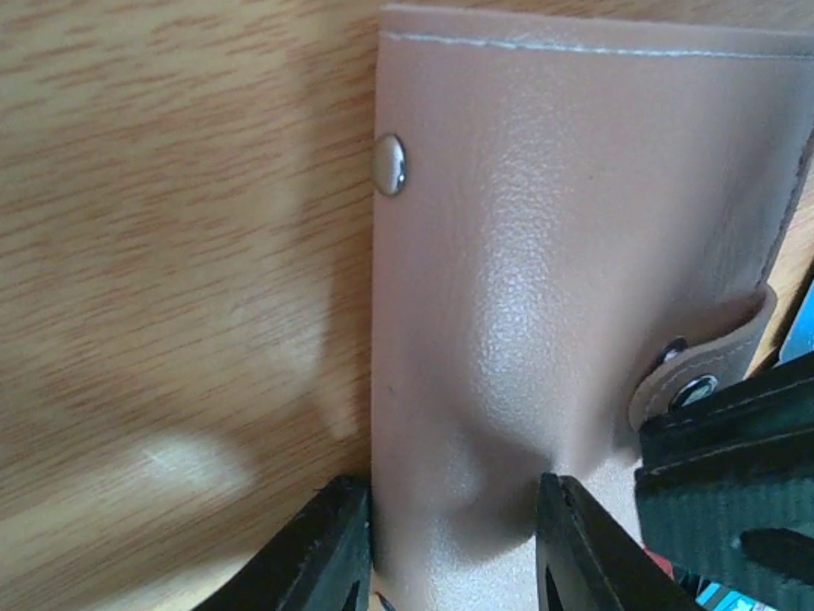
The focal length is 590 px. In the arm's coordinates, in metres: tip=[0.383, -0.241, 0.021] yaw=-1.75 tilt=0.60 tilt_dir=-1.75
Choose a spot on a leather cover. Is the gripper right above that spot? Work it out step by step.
Leather cover: at (593, 208)
Where the gripper would land: (453, 506)
Offset right in the picture: about 0.013 m
Offset up in the picture: about 0.050 m
Picture right, in the arm's axes = (cos(yaw), sin(yaw)) = (cos(-1.75), sin(-1.75)) = (-0.178, -0.984)
Picture up, in the arm's axes = (-sin(yaw), cos(yaw)) = (0.984, -0.178)
Move = offset right * picture right + offset up * picture up = 0.013 * (-0.178, -0.984) + 0.050 * (0.984, -0.178) = (0.047, -0.022) m
Target = tip + move = (0.383, -0.241) + (0.047, -0.022) = (0.430, -0.263) m
Length of the move = sqrt(0.047^2 + (-0.022)^2) = 0.052 m
Lined up (within 0.02 m)? 0.052 >= 0.02, so no
